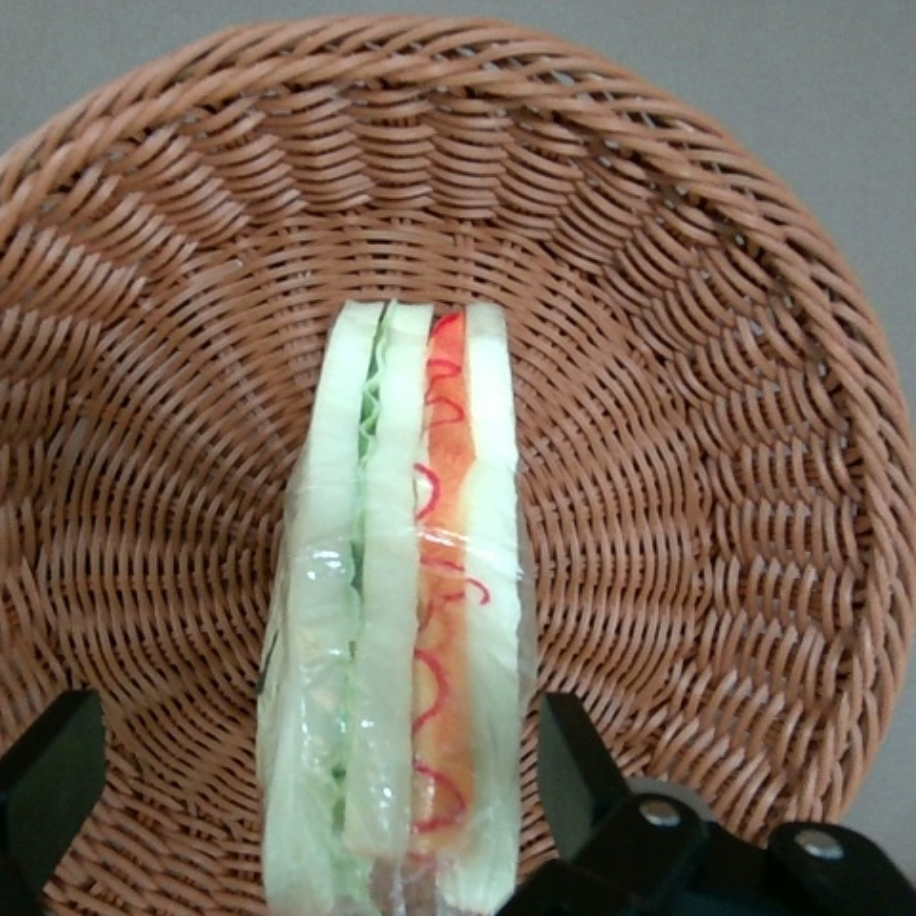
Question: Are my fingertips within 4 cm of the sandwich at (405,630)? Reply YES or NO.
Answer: YES.

